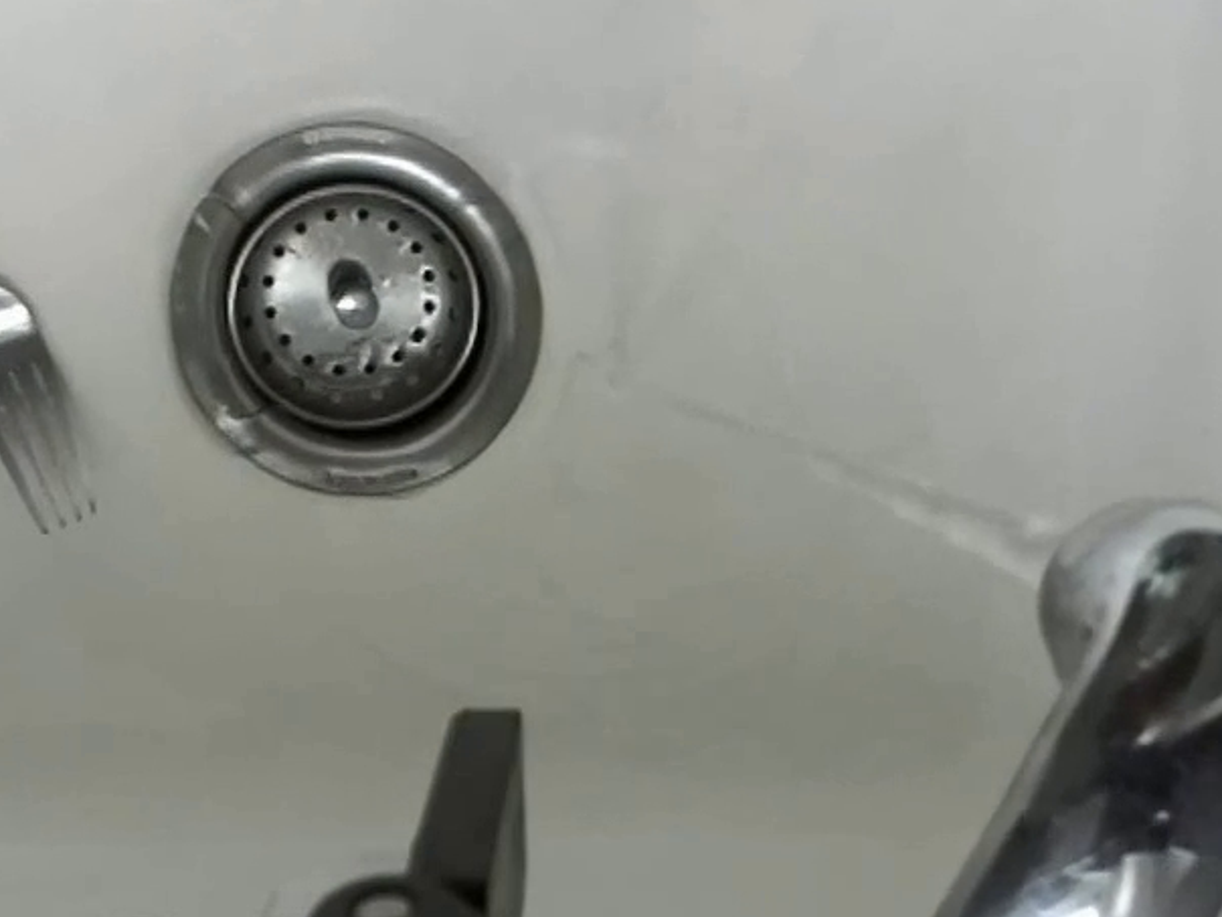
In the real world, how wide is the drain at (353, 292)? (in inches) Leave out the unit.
4.4

